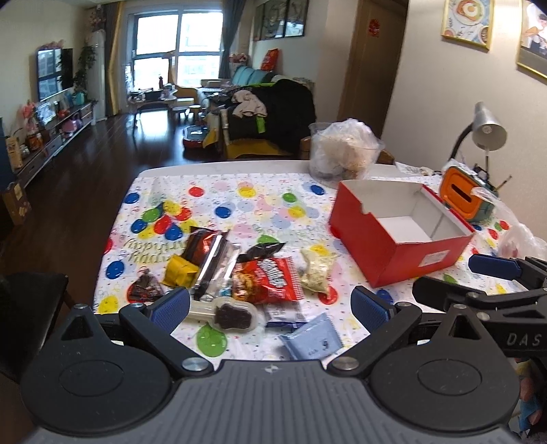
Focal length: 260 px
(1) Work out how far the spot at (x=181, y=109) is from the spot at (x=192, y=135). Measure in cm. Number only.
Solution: 130
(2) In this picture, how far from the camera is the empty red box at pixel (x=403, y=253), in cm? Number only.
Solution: 39
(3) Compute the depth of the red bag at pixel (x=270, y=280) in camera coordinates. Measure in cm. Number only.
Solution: 38
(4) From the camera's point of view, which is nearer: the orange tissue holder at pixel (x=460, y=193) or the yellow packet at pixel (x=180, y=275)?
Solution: yellow packet
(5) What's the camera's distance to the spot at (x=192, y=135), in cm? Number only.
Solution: 271
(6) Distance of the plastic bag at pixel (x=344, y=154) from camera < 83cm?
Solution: Yes.
